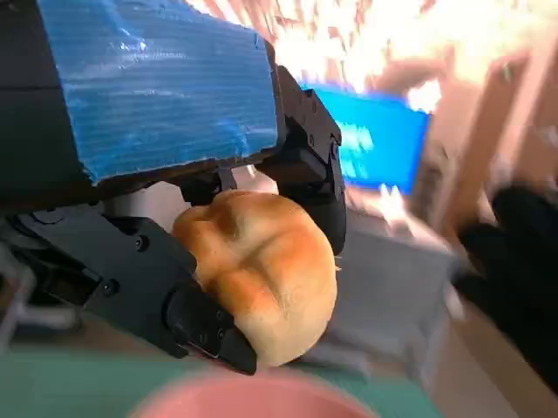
Straight-line distance, the spot at pixel (120, 395) to the spot at pixel (289, 279) (mm)?
Answer: 322 mm
Work out how far the spot at pixel (243, 241) is from the camera's viewpoint. I need it in mm.
Answer: 124 mm
the depth at the spot at pixel (120, 395) (mm)?
Answer: 343 mm
Which one is more distant from the lens: the spot at pixel (153, 335) or the spot at pixel (282, 243)?
Answer: the spot at pixel (282, 243)
From the camera, how far is the spot at pixel (289, 279) (mm)?
Answer: 119 mm
Is the separation between the spot at pixel (240, 300) and the camera under 200 mm? Write 1 for yes and 0 for no.
Answer: 1
I want to know how far the spot at pixel (145, 244) is from the spot at pixel (282, 243). I need it in mm.
Answer: 53 mm
For this image, determine the depth of the spot at pixel (145, 244). I need it in mm.
Answer: 83 mm
